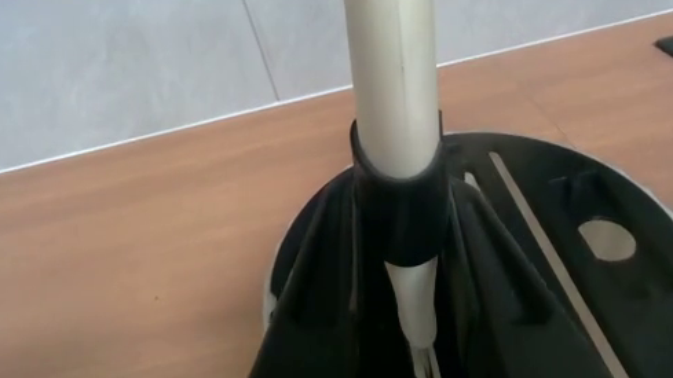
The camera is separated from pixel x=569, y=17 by 594 mm.
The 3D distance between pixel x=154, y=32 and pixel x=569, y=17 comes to 522 mm.
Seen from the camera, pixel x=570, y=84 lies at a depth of 520 mm.
